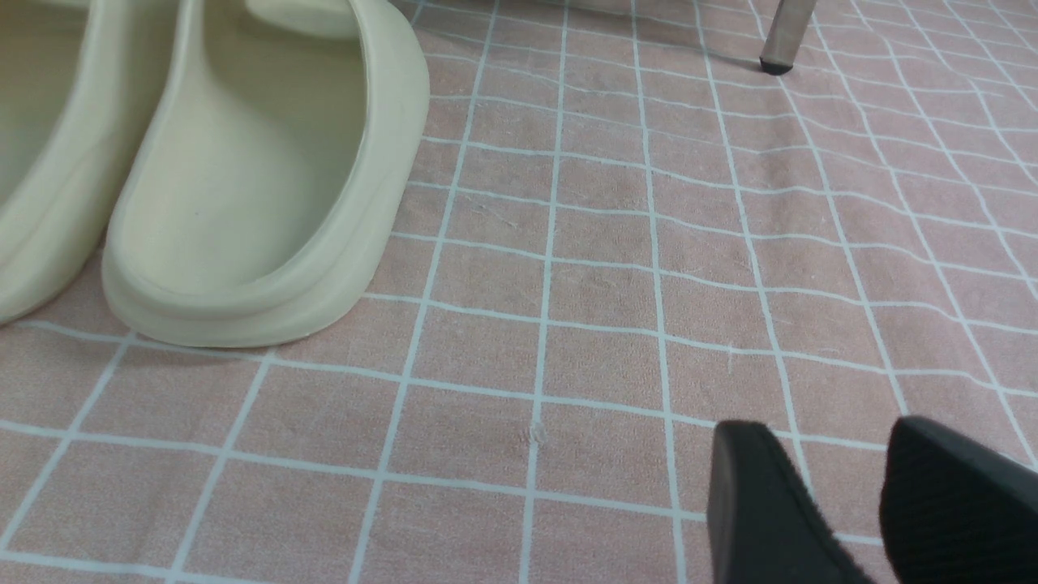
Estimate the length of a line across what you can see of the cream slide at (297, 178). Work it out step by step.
Actual size: about 10.2 cm
Edge pixels: (148, 130), (397, 210)
Size in pixels = sqrt((397 - 148)^2 + (210 - 130)^2) = 262 px
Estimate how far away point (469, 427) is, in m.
0.256
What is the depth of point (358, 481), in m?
0.238
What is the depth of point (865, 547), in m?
0.232
